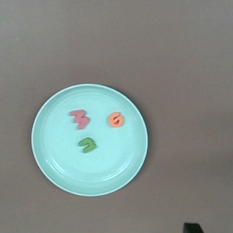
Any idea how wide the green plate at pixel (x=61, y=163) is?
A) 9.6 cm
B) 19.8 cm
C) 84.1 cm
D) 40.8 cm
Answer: B)
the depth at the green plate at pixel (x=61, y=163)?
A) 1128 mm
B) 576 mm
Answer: B)
